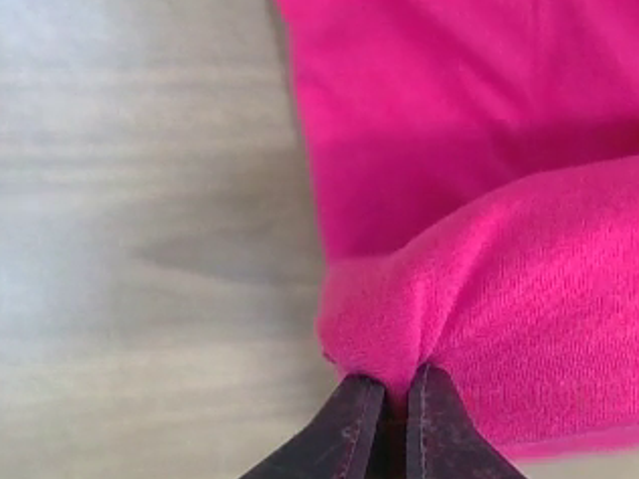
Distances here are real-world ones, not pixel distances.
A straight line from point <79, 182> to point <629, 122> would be 16.6 cm long.
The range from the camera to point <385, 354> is 13.1 cm.
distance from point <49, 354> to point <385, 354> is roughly 14.5 cm
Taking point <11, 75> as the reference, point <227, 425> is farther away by 3.8 cm.
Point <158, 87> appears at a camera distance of 22.7 cm.
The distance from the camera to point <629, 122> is 24.4 cm.
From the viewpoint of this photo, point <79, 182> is 23.2 cm away.
